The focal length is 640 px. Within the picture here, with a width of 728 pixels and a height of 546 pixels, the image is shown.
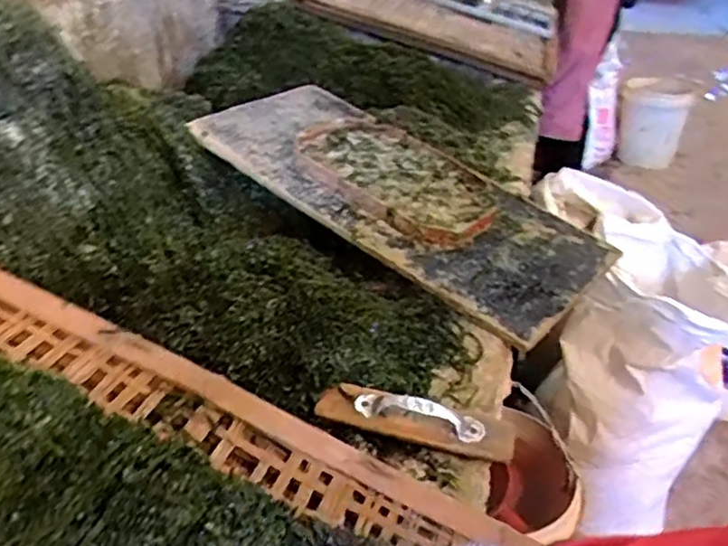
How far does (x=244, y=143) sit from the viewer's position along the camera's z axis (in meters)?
1.168

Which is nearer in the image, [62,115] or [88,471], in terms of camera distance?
[88,471]

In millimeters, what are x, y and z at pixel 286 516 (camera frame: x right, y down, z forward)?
(-62, 196, 509)

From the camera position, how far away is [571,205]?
1707 millimetres

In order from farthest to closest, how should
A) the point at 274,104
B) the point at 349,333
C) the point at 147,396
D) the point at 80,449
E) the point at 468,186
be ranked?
1. the point at 274,104
2. the point at 468,186
3. the point at 349,333
4. the point at 147,396
5. the point at 80,449

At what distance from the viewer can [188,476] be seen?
0.503 metres

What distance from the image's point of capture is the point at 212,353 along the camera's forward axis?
0.731 meters

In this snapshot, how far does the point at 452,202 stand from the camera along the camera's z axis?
1.134 m

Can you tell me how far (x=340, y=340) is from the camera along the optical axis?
77.4cm

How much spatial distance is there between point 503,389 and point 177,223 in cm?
56.3

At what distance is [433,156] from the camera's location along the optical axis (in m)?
1.249

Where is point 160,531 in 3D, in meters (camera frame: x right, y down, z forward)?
(-0.150, 0.190, 0.464)

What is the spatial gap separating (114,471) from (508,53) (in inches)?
76.88

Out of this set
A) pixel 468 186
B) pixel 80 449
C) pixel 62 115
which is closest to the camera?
pixel 80 449

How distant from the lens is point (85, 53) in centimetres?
140.1

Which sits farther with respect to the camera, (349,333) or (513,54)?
(513,54)

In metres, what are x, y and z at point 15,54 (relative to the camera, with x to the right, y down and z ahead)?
(-0.492, -0.309, 0.887)

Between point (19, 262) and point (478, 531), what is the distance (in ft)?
2.060

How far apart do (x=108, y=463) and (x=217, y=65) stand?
1414 mm

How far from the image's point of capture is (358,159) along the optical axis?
1.177 m

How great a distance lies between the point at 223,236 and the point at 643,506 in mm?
1003

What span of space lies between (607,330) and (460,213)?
0.371m

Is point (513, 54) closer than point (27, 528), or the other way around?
point (27, 528)
